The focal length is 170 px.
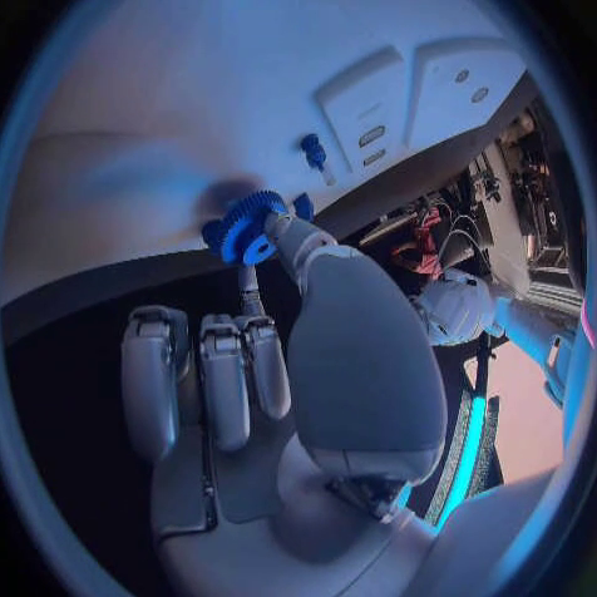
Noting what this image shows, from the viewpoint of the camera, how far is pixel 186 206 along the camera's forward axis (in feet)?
0.329

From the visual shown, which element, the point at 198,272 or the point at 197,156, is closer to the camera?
the point at 197,156

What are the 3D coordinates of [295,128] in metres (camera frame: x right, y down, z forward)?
(-0.001, -0.085, 0.086)

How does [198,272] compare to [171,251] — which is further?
[198,272]

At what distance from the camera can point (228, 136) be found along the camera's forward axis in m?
0.070

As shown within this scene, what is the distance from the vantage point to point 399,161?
0.172m

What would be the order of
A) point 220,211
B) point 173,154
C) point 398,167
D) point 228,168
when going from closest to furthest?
point 173,154 < point 228,168 < point 220,211 < point 398,167

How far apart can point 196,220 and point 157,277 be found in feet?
0.428

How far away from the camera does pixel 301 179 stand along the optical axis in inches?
5.78

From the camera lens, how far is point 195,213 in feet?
0.374

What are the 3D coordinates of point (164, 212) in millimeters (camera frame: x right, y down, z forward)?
(-93, -49, 91)

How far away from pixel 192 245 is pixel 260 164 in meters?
0.104

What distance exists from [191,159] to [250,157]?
0.124ft

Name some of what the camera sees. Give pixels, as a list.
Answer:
- gear [252, 226]

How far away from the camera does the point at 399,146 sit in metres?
0.132

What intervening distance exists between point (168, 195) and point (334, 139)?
0.121m

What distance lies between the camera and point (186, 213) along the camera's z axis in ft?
0.354

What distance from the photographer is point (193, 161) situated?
0.235 ft
